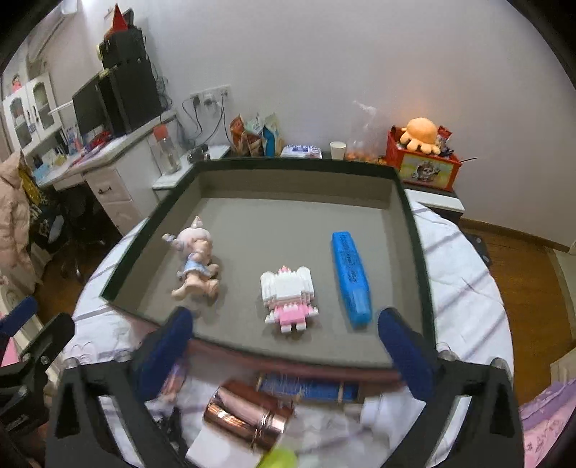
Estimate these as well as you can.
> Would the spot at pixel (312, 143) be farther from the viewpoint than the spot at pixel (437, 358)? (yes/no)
Yes
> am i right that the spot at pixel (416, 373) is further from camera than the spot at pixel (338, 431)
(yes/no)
No
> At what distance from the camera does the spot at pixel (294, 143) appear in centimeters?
106.1 centimeters
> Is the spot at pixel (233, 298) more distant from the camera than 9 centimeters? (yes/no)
Yes
